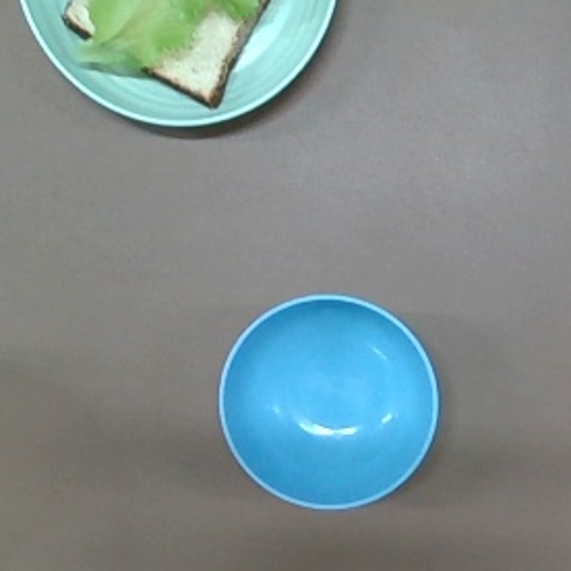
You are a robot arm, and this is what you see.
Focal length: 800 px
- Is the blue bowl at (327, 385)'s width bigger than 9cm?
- yes
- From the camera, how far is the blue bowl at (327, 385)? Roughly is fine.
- 54cm
